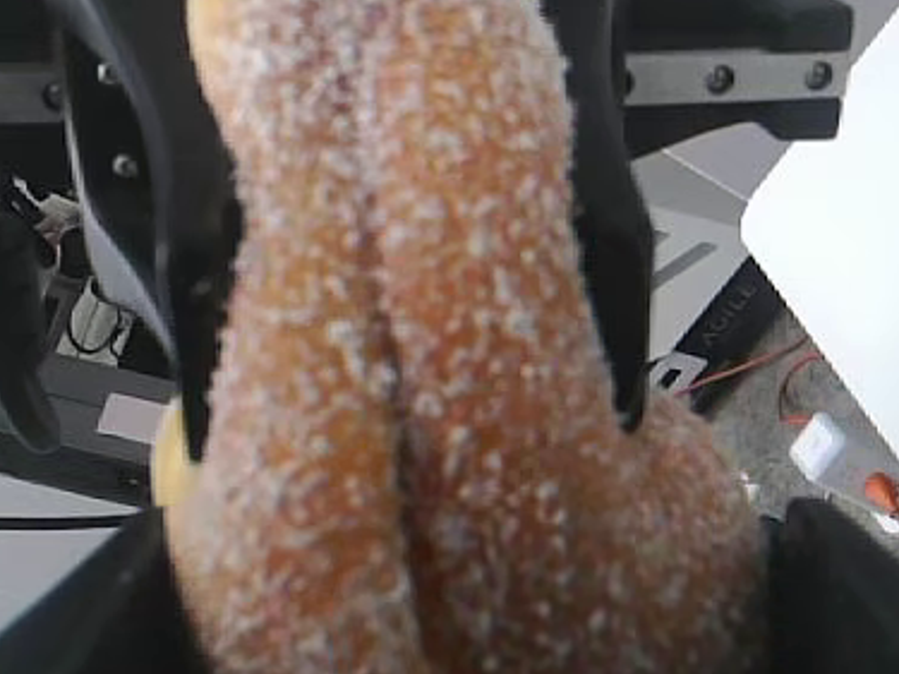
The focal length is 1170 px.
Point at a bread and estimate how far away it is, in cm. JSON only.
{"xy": [435, 476], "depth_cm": 8.2}
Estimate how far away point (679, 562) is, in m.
0.09
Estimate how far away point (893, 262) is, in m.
0.64
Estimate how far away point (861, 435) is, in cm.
143.9
